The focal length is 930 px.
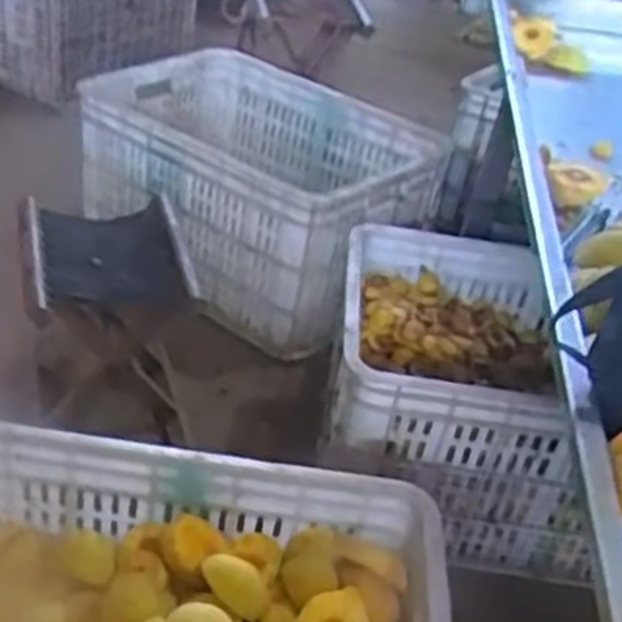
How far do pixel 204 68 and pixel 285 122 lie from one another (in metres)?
0.186

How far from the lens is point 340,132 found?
5.482ft

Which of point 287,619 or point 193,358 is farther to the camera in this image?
point 193,358

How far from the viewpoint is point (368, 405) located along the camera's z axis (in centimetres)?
106.1

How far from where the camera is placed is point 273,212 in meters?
1.386

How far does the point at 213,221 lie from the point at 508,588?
69.6 cm

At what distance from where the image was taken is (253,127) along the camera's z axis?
5.866 feet

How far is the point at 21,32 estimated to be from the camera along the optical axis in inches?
79.39

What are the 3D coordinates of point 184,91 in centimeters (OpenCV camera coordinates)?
(-22.5, -37.2, 169.0)

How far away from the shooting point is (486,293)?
1336 millimetres

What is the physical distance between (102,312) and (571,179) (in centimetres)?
60.6

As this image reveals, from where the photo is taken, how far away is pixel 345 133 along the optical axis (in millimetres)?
1670

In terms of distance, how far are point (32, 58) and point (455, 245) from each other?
114.9 cm

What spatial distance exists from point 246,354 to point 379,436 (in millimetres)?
464

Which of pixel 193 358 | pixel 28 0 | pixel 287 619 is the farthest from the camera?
pixel 28 0

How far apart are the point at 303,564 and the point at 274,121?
1.077 metres

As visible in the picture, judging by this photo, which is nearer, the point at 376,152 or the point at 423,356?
the point at 423,356

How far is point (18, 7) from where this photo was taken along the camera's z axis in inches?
78.00

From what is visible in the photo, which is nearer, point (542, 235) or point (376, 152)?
point (542, 235)

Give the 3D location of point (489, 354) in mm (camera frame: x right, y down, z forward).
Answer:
(238, 64, 1306)

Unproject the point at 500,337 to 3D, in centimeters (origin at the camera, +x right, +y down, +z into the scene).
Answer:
(25.2, 4.1, 131.0)

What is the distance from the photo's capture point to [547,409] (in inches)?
41.00

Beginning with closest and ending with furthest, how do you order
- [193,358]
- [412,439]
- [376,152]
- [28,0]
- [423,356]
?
[412,439], [423,356], [193,358], [376,152], [28,0]
